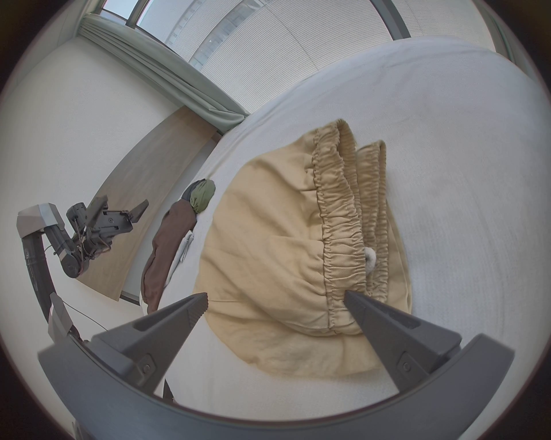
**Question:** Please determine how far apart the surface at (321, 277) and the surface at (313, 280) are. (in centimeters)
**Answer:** I get 0.6cm.

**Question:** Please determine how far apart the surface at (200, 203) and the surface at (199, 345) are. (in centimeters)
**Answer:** I get 36.7cm.

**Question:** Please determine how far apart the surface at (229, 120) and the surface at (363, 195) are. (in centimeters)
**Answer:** I get 128.8cm.

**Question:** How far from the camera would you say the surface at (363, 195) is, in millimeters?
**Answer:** Around 110mm.

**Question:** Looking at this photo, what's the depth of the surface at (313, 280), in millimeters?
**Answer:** About 96mm from the camera.

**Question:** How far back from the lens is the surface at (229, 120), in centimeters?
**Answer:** I'd estimate 103.1cm.

